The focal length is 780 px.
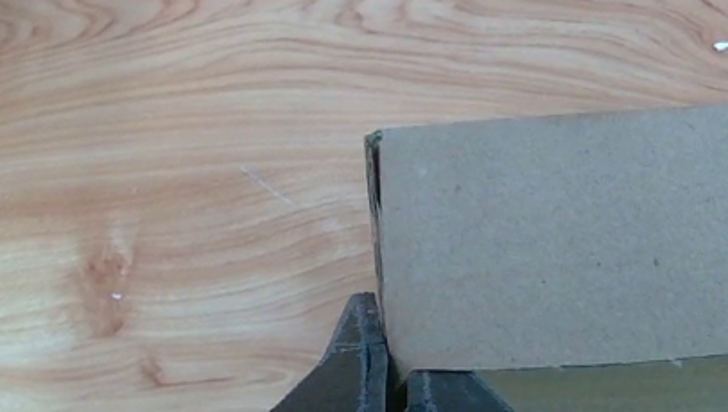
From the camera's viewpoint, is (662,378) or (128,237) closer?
(662,378)

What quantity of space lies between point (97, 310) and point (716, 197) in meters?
0.174

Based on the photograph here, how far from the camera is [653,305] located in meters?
0.106

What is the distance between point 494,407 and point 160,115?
18.4 cm

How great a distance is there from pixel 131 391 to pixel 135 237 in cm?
4.6

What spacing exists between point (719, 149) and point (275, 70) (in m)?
0.160

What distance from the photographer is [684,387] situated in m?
0.195

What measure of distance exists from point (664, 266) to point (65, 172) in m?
0.194

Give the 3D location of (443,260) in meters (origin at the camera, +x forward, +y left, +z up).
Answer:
(0.117, -0.012, -0.008)

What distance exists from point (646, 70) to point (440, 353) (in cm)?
15.9

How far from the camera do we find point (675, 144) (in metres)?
0.121

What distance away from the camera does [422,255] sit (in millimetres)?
118

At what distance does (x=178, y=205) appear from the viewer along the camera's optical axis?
23.6 centimetres

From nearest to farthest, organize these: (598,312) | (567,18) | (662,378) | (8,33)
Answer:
(598,312) → (662,378) → (567,18) → (8,33)

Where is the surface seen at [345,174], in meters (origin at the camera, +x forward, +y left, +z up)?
(0.233, 0.005, 0.009)

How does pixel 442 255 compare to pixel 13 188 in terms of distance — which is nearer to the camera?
pixel 442 255

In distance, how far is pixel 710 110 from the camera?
0.401 feet

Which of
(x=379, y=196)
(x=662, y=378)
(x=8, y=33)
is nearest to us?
(x=379, y=196)

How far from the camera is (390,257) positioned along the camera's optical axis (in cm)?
11.9

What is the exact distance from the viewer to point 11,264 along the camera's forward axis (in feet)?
0.774

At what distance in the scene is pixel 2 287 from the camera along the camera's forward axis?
0.764 feet

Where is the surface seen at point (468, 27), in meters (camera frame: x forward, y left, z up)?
(0.248, -0.034, 0.057)

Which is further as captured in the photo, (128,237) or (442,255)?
(128,237)
